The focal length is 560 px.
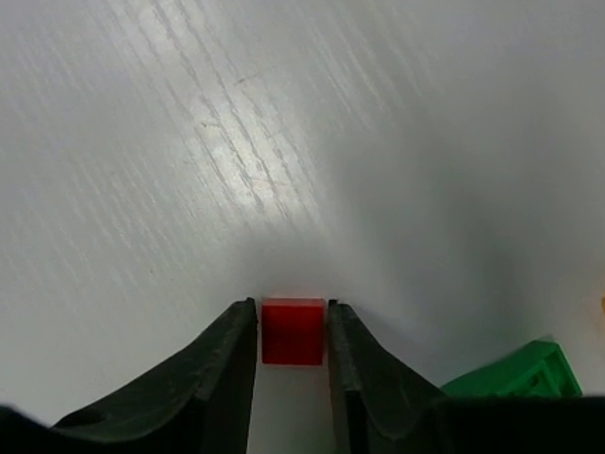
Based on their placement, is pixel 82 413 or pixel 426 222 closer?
pixel 82 413

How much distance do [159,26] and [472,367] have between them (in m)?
0.124

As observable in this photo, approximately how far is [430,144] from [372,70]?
0.081ft

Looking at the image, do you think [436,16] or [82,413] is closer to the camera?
[82,413]

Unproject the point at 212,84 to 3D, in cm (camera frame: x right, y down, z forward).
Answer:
(-2.4, -3.8, 14.9)

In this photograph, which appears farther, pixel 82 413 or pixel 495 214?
pixel 495 214

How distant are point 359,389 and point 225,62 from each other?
0.097 meters

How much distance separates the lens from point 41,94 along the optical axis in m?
0.152

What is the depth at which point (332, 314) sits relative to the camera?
133 millimetres

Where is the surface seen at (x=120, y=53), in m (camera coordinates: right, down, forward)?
(-0.048, -0.046, 0.150)

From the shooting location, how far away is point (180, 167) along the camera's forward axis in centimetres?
15.1

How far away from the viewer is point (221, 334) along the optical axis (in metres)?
0.119

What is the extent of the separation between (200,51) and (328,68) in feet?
0.112

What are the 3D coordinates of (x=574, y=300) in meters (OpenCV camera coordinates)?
(0.073, 0.020, 0.145)

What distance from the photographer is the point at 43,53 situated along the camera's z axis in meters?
0.152

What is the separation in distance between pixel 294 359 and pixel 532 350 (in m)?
0.062

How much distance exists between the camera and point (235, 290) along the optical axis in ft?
0.499

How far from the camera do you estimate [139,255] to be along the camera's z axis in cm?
15.4

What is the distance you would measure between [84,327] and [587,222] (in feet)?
0.460

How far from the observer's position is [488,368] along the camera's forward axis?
0.477 feet

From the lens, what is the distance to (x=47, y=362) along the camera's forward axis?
6.21 inches
